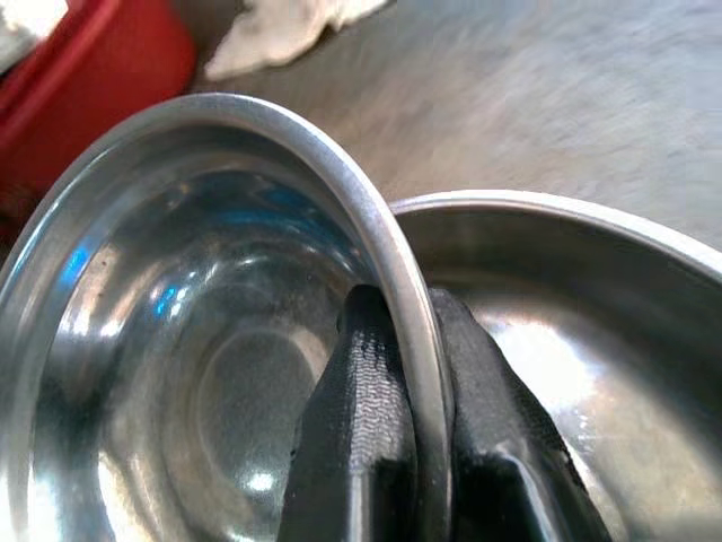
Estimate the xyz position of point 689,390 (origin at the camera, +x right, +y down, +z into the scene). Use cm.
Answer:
(7.5, 2.9, 10.6)

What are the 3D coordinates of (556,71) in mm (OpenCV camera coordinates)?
(74, -73, 176)

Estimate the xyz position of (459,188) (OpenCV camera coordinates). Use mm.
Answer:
(36, -28, 173)

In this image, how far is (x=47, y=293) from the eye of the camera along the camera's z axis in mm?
137

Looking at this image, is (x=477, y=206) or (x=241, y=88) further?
(x=241, y=88)

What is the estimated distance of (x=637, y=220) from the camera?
0.385ft

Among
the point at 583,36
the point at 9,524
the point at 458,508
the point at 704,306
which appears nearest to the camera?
the point at 458,508

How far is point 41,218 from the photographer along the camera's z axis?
5.10 inches

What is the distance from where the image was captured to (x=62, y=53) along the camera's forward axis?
0.337 meters

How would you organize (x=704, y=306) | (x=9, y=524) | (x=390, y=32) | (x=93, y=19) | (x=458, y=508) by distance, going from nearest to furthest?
(x=458, y=508)
(x=704, y=306)
(x=9, y=524)
(x=390, y=32)
(x=93, y=19)

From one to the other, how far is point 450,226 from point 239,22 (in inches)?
15.30

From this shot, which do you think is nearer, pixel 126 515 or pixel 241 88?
pixel 126 515

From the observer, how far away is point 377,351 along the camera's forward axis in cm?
6.9

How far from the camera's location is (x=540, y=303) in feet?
0.438

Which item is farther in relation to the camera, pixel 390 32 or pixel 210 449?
pixel 390 32

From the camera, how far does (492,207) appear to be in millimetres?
132

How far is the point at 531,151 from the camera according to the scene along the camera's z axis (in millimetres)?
163

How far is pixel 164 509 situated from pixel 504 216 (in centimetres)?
13.3

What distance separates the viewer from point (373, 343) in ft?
0.231

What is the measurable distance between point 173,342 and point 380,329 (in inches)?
3.96

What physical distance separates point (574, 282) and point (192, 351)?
0.387ft

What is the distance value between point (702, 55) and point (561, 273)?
0.280ft
